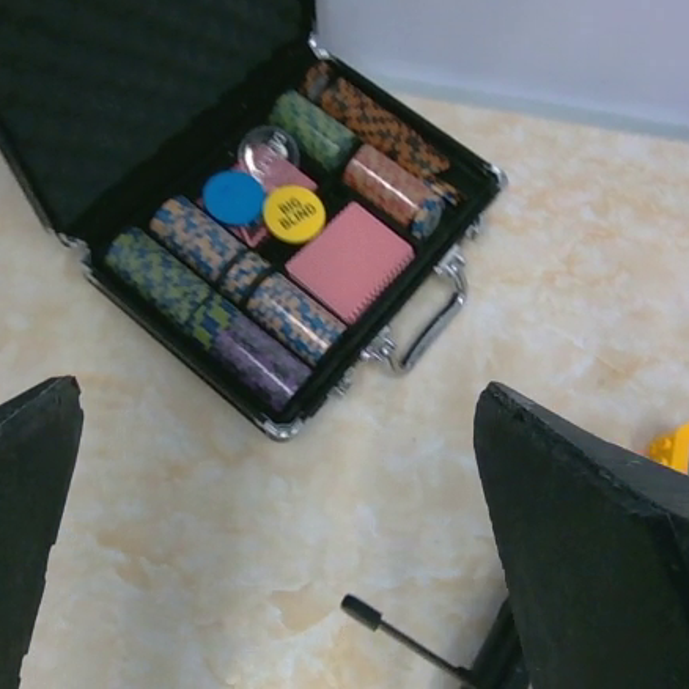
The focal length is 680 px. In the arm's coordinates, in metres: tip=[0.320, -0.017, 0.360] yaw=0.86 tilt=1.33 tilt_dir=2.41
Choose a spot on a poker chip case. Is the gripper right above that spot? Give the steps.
Poker chip case: pixel (132, 47)
Where the gripper would land: (223, 568)
Gap right in the picture: about -0.076 m
Gap up in the picture: about 0.321 m
Picture right, in the arm's axes = (cos(yaw), sin(yaw)) = (cos(0.86), sin(0.86)) = (0.652, 0.758)
Picture up, in the arm's axes = (-sin(yaw), cos(yaw)) = (-0.758, 0.652)
Move = gap right * picture right + gap up * picture up = -0.076 * (0.652, 0.758) + 0.321 * (-0.758, 0.652) = (-0.293, 0.152) m
Target = tip + move = (0.320, -0.017) + (-0.293, 0.152) = (0.027, 0.135) m
Distance to move = sqrt((-0.293)^2 + 0.152^2) = 0.330 m
Lined up (within 0.02 m)? 0.330 >= 0.02, so no
